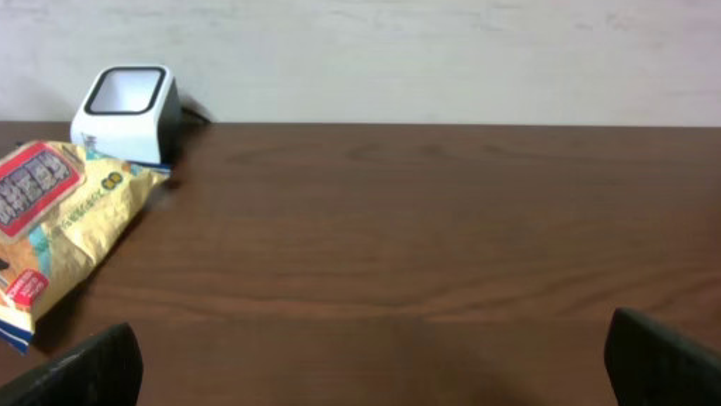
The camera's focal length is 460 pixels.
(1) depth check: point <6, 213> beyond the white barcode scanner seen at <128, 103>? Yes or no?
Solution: No.
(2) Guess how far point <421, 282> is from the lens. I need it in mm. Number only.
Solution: 344
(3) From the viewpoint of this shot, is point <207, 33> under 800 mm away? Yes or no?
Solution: Yes.
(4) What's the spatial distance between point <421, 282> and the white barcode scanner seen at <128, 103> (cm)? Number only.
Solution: 35.3
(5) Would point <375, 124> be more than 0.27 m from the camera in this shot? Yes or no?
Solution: Yes.
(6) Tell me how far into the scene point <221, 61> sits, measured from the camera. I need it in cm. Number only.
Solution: 55.0
